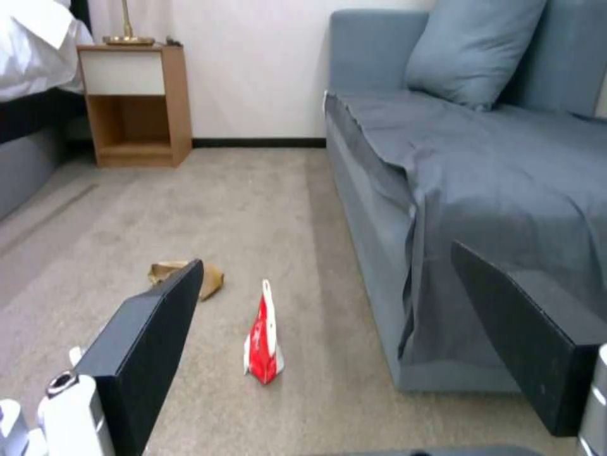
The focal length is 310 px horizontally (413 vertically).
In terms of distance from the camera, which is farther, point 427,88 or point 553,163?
point 427,88

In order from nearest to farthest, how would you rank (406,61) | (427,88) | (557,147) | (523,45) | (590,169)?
(590,169), (557,147), (523,45), (427,88), (406,61)

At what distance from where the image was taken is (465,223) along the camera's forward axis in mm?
414

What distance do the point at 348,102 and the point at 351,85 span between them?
65.0 centimetres

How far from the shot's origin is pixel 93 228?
1.070 meters

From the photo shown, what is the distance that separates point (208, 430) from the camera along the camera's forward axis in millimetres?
515

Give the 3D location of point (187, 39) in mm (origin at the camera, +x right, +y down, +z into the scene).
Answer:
(-649, -774, 1724)

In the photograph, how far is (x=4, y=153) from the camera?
112.4 centimetres

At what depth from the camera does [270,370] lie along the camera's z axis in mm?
582

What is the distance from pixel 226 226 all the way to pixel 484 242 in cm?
85.4

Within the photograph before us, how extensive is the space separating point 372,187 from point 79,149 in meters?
1.889

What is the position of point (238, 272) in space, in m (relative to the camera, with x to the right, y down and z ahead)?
(-0.186, 0.102, 0.883)

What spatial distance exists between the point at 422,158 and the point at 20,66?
1408 millimetres

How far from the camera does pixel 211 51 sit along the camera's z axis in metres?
1.749

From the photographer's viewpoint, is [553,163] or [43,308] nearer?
[553,163]

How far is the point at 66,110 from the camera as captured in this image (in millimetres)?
1445

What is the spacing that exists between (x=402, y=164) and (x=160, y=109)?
65.65 inches

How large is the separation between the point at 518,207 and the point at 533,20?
86.8 centimetres

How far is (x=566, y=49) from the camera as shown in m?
0.948

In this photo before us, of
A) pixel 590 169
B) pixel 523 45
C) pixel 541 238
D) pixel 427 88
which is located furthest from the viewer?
pixel 427 88

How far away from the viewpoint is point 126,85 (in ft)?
4.801

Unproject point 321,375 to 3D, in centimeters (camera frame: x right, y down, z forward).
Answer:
(3.4, 22.1, 60.6)

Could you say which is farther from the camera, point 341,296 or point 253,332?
point 341,296
